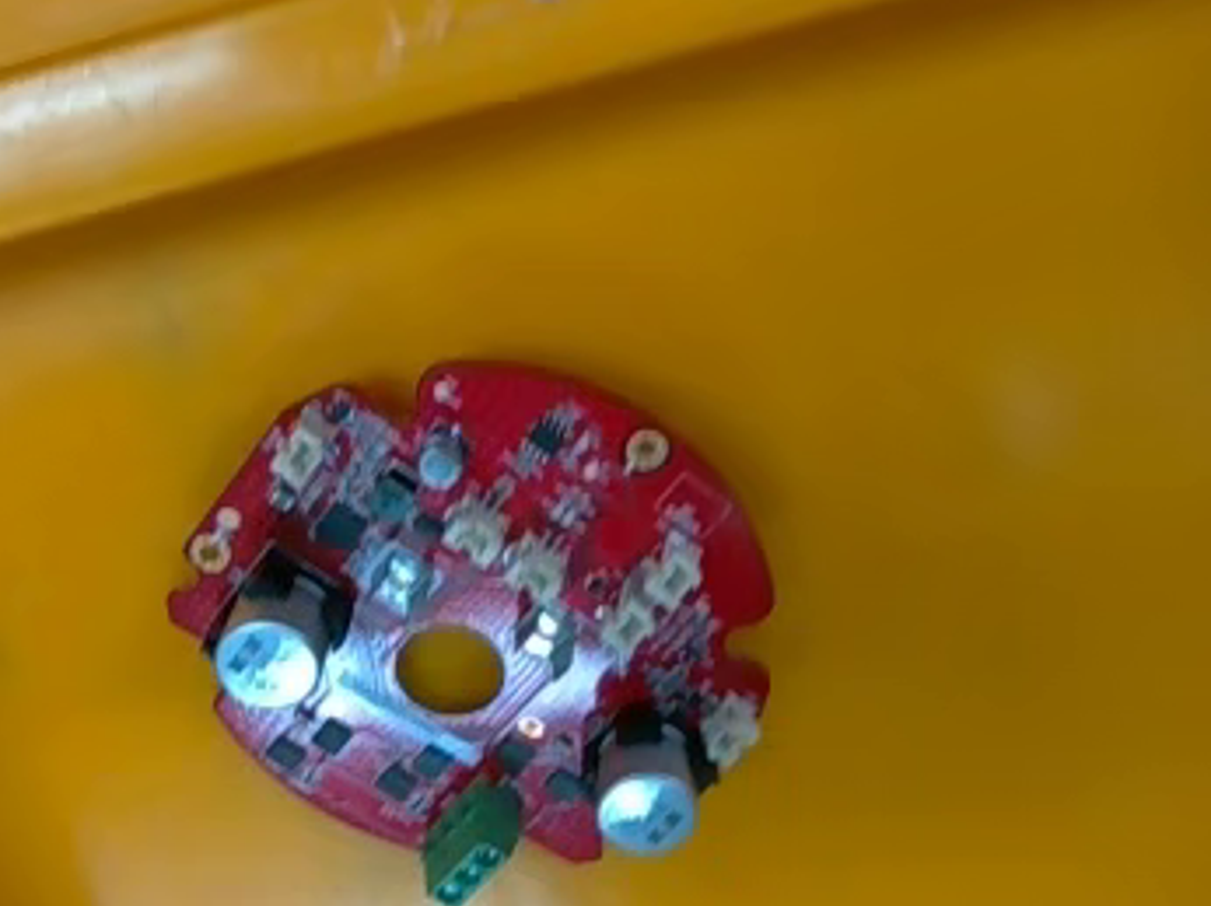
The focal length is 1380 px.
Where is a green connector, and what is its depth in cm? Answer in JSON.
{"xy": [477, 834], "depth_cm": 22.3}
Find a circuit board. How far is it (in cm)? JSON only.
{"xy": [593, 561], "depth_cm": 21.1}
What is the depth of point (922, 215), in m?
0.21
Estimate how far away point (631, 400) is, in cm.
21.6
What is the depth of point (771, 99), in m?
0.20
